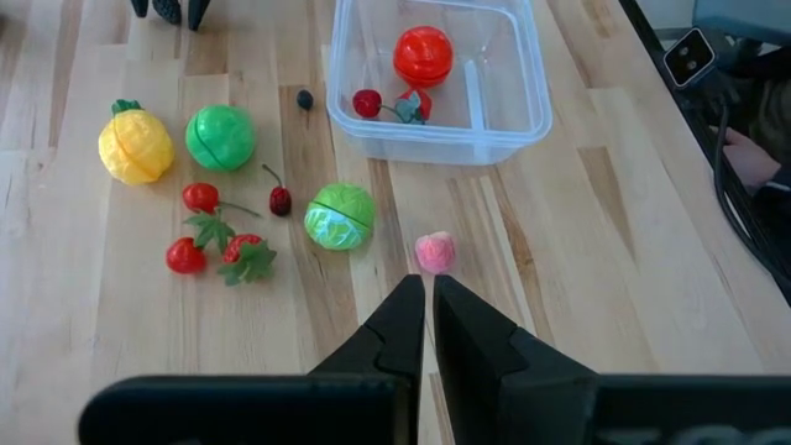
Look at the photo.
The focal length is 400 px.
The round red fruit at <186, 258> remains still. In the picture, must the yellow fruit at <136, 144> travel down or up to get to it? Down.
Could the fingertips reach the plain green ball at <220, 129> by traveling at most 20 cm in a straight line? Nope.
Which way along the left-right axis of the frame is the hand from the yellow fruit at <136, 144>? Right.
